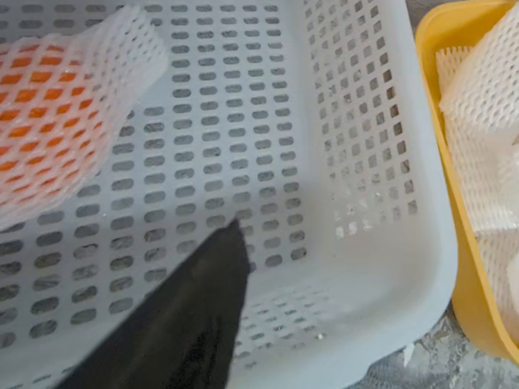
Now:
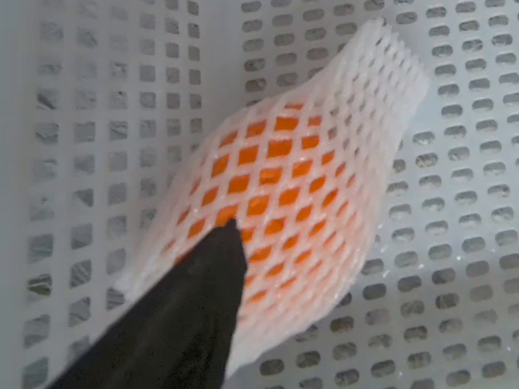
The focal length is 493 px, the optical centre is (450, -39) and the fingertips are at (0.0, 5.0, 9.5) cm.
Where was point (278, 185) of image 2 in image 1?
[30, 102]
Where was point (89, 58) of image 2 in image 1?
out of view
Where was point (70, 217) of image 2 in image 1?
out of view
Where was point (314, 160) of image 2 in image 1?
[66, 90]
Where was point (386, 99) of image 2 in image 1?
[135, 62]
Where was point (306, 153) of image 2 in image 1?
[61, 84]
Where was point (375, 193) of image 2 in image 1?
[109, 135]
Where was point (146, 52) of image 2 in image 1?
out of view
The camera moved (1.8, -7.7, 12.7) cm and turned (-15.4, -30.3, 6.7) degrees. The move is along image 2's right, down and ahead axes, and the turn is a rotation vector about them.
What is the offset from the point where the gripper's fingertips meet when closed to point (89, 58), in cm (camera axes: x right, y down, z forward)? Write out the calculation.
Same point in image 1: out of view, so can't triangulate
Estimated depth: about 18.6 cm
Right of the camera: about -13.6 cm
Down from the camera: about 3.4 cm
Offset = (right, down, depth) - fingertips = (-13.6, 3.4, 18.6) - (0.0, 5.0, 9.5) = (-13.6, -1.6, 9.1) cm
Between the fingers? no
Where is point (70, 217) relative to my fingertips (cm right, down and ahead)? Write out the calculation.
Same point in image 1: out of view, so can't triangulate
Estimated depth: about 16.4 cm
Right of the camera: about -12.6 cm
Down from the camera: about 8.0 cm
Offset = (right, down, depth) - fingertips = (-12.6, 8.0, 16.4) - (0.0, 5.0, 9.5) = (-12.6, 3.0, 6.9) cm
Between the fingers? no
